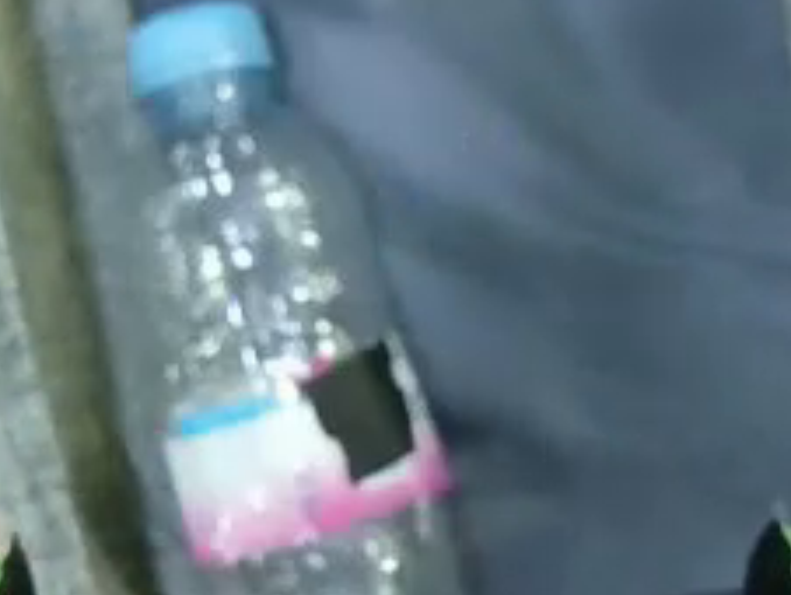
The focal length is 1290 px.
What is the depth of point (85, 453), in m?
0.31
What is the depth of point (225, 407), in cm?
27.0
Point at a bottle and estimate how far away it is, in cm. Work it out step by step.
Pixel: (299, 435)
Edge pixels: (161, 393), (408, 370)
Span in pixels = sqrt((408 - 161)^2 + (393 - 370)^2) = 248 px
Real span ≈ 5.4 cm
Distance = focal length * real span / span in pixels = 1290 * 5.4 / 248 = 28.1 cm
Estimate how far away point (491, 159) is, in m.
0.30
